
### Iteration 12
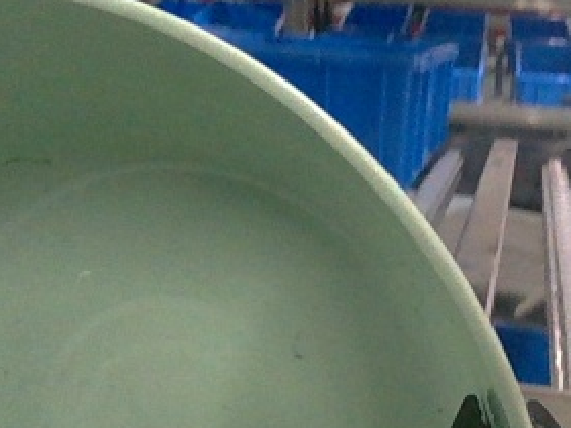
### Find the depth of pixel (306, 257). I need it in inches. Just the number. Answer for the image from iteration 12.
4.5


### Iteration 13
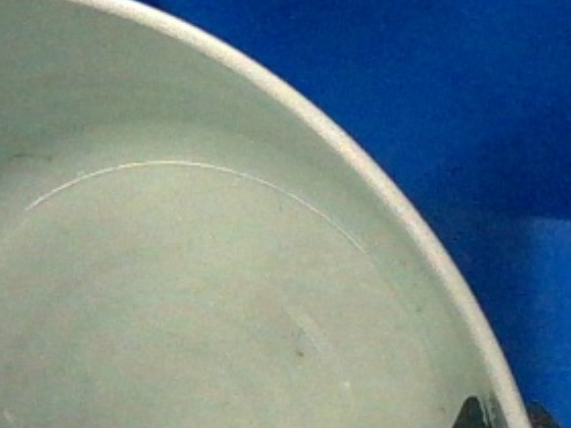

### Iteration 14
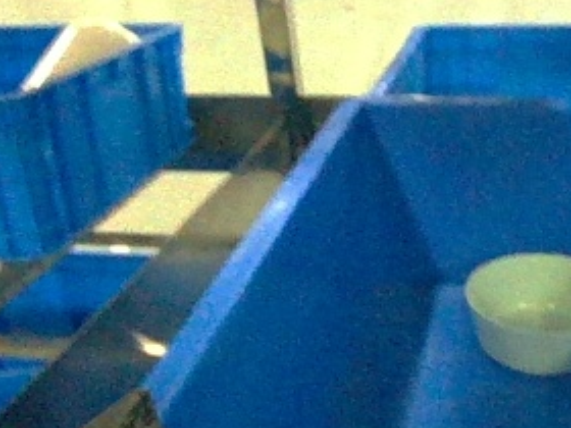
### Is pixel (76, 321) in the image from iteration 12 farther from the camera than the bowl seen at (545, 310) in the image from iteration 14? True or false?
False.

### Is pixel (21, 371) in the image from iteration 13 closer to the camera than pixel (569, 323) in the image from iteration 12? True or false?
True.

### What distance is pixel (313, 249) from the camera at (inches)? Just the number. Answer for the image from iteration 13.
4.3

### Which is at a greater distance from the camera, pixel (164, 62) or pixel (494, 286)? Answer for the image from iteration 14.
pixel (164, 62)

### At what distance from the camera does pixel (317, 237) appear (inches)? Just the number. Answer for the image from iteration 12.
4.3

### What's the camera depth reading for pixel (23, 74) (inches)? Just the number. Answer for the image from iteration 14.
49.0

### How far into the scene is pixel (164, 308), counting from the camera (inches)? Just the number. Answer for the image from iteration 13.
4.7

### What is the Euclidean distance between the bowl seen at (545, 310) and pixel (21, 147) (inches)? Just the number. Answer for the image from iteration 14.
20.0

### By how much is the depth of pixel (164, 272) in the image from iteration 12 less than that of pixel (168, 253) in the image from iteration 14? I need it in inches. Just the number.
25.0

